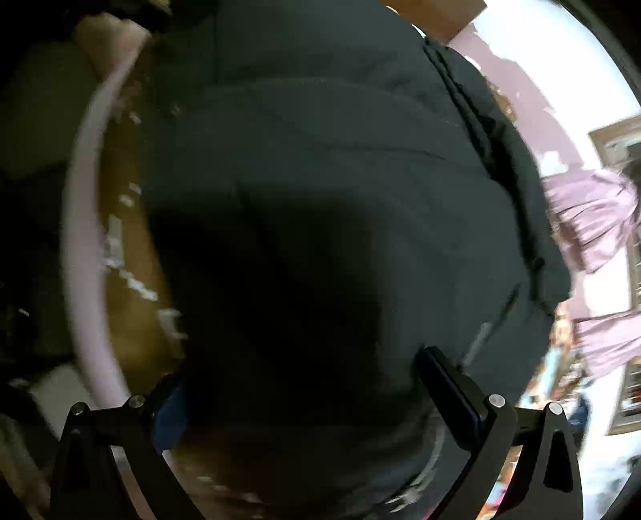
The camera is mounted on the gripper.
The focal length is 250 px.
farther from camera: the spot at pixel (514, 361) than the spot at pixel (326, 232)?
Answer:
Yes
Out of the spot at pixel (230, 403) and the jacket at (341, 180), which is closer in?
Answer:
The spot at pixel (230, 403)
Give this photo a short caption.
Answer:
Dark puffy jacket at the gripper
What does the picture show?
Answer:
A dark puffy jacket fills most of the view in front of a black gripper, with pinkish-purple fabric and a cluttered room around it.
Could you work out the distance between the jacket at (341, 180) and the spot at pixel (326, 232)?
Answer:
About 3.1 cm
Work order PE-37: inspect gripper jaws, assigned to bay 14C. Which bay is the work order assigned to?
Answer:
Bay 14C
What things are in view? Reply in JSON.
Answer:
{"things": ["dark puffy jacket", "black gripper jaws", "pinkish-purple draped fabric", "brown surface with pale markings", "pale curved edge", "white wall"]}
